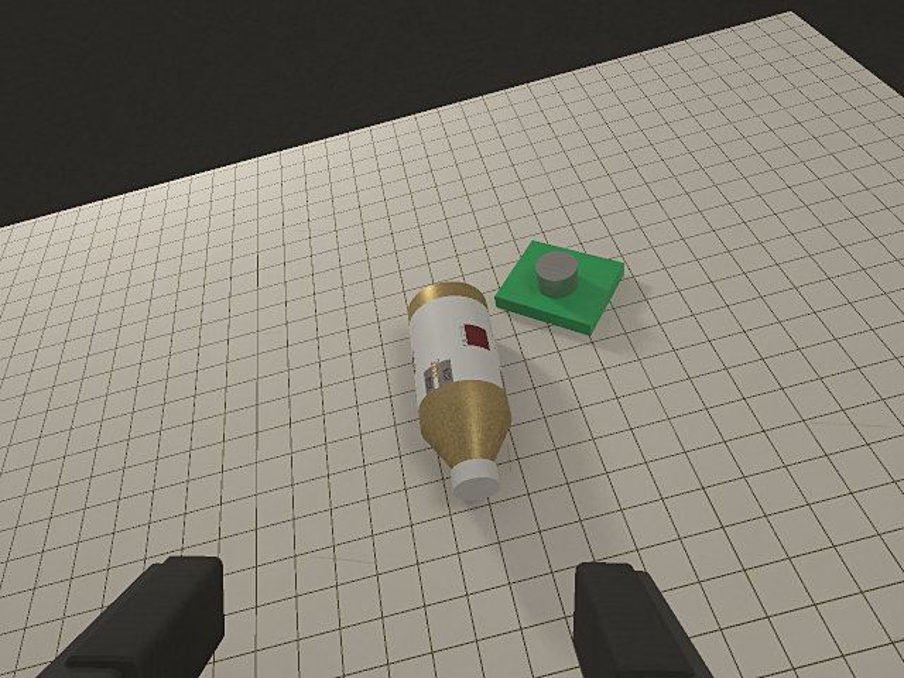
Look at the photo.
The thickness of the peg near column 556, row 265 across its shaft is 33 millimetres.
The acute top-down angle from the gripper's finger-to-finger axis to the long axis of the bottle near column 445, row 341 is 82°.
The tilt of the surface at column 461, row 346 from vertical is 76°.
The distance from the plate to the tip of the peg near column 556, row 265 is 20 millimetres.
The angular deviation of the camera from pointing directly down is 40°.
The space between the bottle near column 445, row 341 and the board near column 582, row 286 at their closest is 23 millimetres.
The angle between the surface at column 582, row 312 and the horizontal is 0°.
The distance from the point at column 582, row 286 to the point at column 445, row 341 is 139 millimetres.
